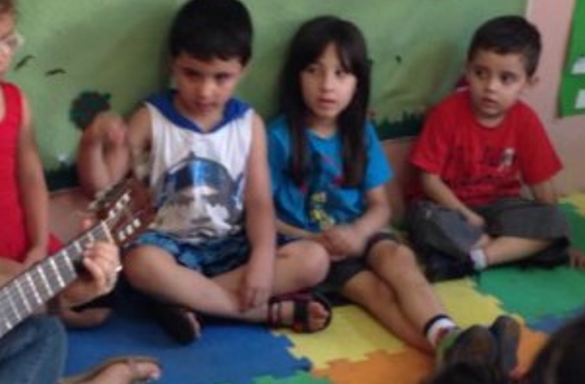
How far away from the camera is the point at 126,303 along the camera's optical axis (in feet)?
9.00

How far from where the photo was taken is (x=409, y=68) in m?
3.08

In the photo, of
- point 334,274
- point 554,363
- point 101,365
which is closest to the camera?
point 554,363

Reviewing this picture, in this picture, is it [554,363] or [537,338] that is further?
[537,338]

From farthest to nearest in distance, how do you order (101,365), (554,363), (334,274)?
1. (334,274)
2. (101,365)
3. (554,363)

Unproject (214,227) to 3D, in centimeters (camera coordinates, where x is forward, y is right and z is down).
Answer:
(275, -20, 9)

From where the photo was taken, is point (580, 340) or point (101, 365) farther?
point (101, 365)

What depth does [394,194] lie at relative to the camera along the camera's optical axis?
3.24 metres

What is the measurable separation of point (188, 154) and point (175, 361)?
1.71ft

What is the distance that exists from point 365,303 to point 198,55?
787 mm

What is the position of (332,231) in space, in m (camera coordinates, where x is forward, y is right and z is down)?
(2.87, 0.10, 0.11)

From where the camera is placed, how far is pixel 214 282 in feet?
8.80

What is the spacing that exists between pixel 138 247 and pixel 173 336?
0.24 meters

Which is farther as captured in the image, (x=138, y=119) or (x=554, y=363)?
(x=138, y=119)

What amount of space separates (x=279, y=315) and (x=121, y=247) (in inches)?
21.7

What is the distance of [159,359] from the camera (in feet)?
8.25

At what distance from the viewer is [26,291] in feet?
6.55

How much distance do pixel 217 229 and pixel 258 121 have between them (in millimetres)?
301

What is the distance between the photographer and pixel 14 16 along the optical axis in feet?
7.74

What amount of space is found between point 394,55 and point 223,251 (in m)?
0.76

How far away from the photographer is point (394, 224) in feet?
10.7

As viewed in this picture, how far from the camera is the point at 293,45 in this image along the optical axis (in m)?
2.84

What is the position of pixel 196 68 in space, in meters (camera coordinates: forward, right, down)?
(2.57, -0.23, -0.30)
